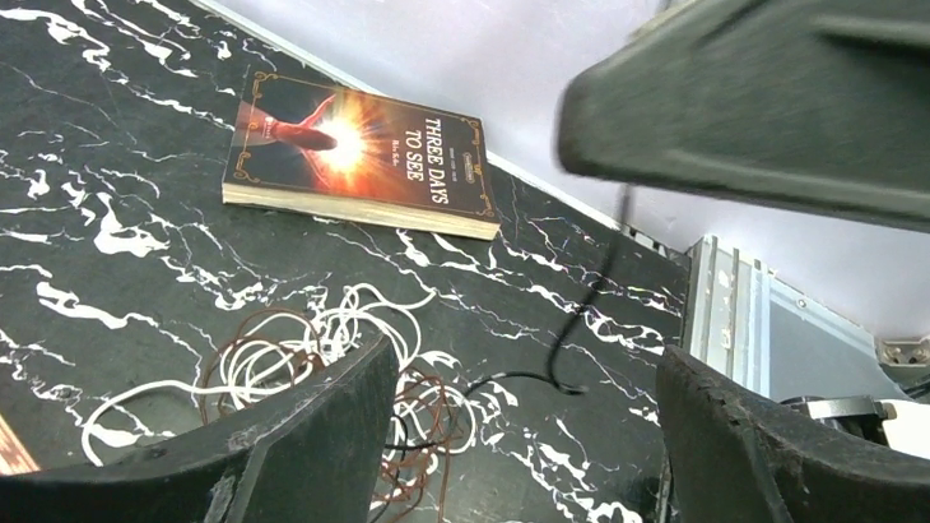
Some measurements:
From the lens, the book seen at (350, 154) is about 0.450 m away.
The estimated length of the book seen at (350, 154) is 0.206 m.
